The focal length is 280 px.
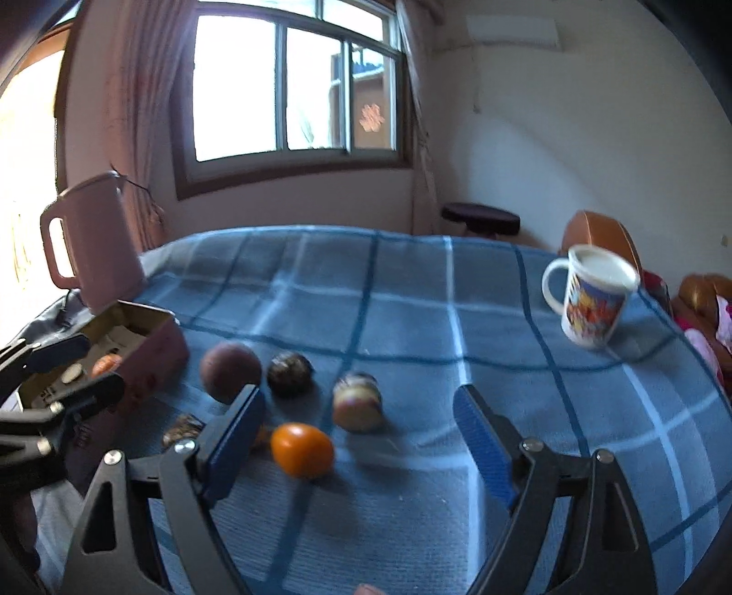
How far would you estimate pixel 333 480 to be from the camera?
152 mm

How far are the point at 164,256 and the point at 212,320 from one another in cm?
26.3

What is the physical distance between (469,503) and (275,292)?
12.21 inches

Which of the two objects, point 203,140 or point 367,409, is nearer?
point 367,409

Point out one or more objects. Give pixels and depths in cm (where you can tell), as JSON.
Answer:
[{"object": "purple round fruit", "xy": [229, 370], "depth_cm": 18.0}, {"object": "dark round fruit", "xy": [291, 373], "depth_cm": 20.8}, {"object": "pink kettle", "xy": [94, 238]}, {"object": "pale striped fruit", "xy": [357, 400], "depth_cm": 17.6}, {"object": "printed white mug", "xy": [590, 297], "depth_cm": 21.9}]

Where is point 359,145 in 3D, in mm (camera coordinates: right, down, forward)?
(18, -1268, 1853)

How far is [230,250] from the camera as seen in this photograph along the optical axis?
408 mm

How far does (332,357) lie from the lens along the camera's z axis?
0.256m

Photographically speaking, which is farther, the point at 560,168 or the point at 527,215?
the point at 527,215

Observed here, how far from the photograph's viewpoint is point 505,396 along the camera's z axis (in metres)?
0.202

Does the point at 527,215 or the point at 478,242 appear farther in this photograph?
the point at 527,215

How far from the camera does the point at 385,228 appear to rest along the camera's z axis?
7.078ft

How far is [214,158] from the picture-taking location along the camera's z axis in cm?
103.7

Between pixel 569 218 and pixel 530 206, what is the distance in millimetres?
362

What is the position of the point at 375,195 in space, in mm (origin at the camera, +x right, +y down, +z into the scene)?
(132, -868, 1932)

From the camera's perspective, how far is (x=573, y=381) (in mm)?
206

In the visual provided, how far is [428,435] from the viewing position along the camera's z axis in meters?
0.177

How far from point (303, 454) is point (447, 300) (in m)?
0.255
